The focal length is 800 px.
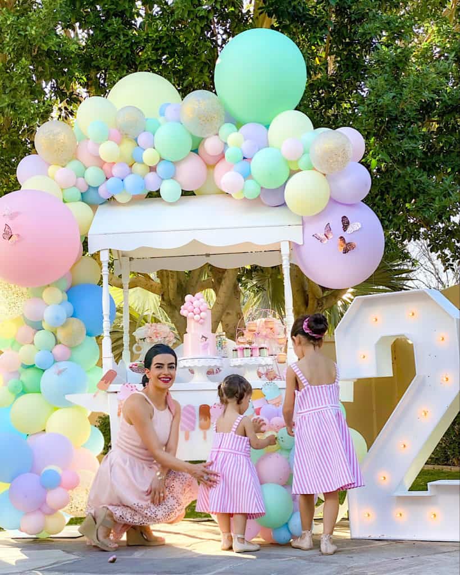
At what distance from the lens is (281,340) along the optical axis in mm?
6211

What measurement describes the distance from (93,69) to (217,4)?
1.67 metres

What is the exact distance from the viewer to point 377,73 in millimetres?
7789

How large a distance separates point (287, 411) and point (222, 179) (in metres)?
2.00

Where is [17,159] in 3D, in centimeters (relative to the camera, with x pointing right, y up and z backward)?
(-231, 139, -866)

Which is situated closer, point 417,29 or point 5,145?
point 5,145

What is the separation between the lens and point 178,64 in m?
8.21

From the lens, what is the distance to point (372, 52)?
8.26m

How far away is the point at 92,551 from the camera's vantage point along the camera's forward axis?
4.91m

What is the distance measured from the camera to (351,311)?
16.7ft

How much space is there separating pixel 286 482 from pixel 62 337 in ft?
6.84

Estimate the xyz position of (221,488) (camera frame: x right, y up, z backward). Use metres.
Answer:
(-0.05, -1.20, -4.73)

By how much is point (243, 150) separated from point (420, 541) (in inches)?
119

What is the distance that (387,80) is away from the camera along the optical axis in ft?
25.2

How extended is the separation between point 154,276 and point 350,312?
5869mm

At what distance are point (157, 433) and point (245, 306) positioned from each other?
29.0 feet

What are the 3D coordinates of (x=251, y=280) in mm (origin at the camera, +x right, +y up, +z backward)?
(290, 95, -10812)

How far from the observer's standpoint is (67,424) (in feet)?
19.2

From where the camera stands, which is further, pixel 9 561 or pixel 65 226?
pixel 65 226

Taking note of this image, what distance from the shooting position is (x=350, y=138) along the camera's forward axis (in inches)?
237

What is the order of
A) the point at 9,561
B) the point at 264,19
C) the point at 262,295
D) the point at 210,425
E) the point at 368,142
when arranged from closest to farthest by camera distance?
the point at 9,561
the point at 210,425
the point at 368,142
the point at 264,19
the point at 262,295

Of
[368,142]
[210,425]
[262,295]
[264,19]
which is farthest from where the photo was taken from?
[262,295]

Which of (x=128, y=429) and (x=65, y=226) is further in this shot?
(x=65, y=226)
